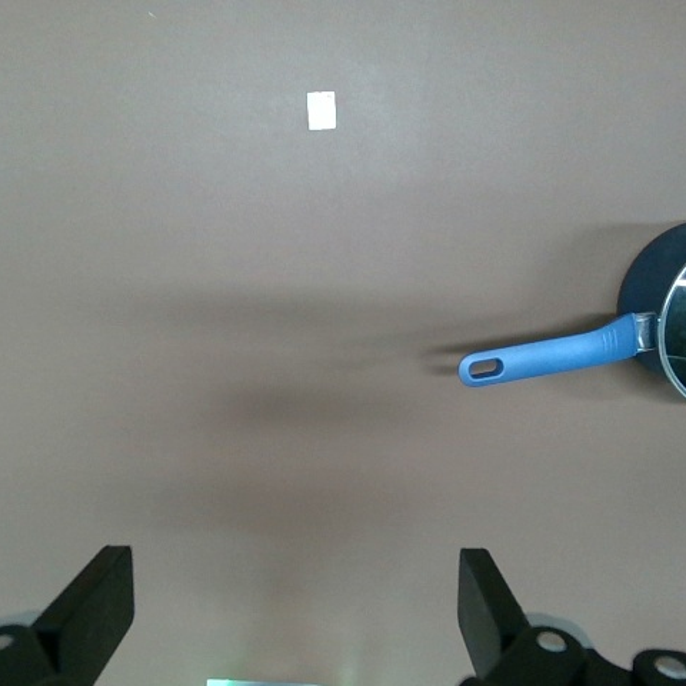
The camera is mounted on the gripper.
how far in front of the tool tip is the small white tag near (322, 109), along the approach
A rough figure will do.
around 35 cm
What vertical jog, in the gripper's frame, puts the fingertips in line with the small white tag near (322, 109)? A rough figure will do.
24 cm up
